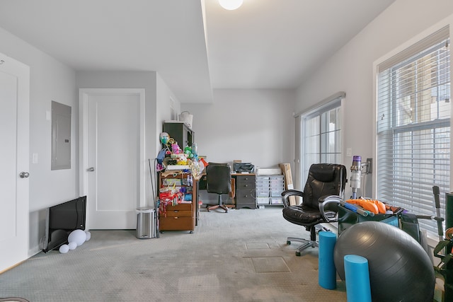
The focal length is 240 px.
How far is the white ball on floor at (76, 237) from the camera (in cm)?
302.2
